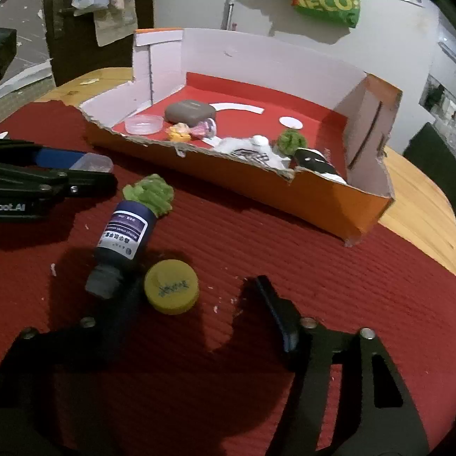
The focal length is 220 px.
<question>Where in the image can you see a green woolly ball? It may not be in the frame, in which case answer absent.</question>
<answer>column 148, row 194</answer>
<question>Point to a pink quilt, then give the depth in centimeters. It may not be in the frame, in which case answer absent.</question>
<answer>absent</answer>
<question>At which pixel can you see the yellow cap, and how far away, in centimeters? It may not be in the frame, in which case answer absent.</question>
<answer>column 170, row 286, 10.5 centimetres</answer>
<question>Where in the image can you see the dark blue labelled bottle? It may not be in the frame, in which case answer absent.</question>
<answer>column 124, row 235</answer>
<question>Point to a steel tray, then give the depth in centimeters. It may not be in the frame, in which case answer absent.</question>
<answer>absent</answer>
